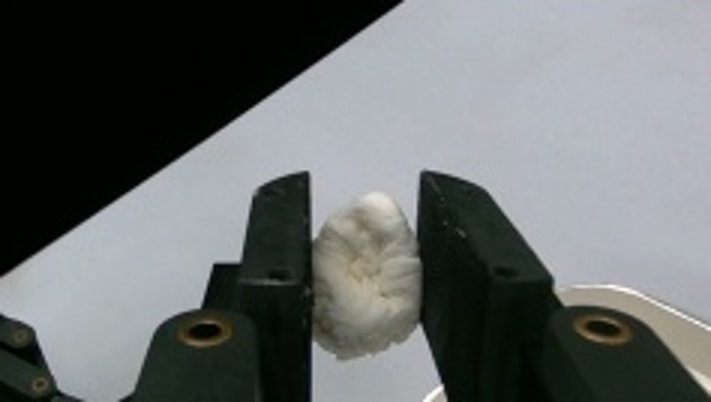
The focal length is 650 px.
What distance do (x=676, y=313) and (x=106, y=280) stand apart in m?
0.327

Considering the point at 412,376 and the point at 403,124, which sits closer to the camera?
the point at 412,376

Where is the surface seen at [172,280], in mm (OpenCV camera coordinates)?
(-109, 47, 383)

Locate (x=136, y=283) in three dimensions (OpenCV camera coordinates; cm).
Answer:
(-13.5, 5.1, 39.4)

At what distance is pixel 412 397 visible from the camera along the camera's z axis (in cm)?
25.9

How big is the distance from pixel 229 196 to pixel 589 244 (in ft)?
0.779

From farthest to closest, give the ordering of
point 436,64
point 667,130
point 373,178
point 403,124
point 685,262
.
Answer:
point 436,64 → point 403,124 → point 373,178 → point 667,130 → point 685,262

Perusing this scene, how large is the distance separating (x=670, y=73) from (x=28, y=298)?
41.8 centimetres

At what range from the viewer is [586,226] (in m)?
0.293

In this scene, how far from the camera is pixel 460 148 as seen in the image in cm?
37.4

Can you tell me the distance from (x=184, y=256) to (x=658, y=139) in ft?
0.881

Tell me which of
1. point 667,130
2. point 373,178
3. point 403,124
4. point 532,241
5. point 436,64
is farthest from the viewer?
point 436,64

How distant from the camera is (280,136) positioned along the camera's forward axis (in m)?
0.471

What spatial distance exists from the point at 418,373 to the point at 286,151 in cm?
22.2

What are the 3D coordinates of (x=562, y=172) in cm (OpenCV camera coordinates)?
(10.0, -1.4, 32.6)

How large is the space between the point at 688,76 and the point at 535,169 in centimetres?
9.4

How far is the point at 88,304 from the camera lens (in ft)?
1.304

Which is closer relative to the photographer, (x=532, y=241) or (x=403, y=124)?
(x=532, y=241)

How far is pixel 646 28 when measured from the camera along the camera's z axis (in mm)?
394

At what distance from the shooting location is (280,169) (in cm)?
43.3

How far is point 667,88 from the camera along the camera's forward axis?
0.343 m

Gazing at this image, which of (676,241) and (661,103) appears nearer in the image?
(676,241)

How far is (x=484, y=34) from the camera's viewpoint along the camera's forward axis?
0.469 meters
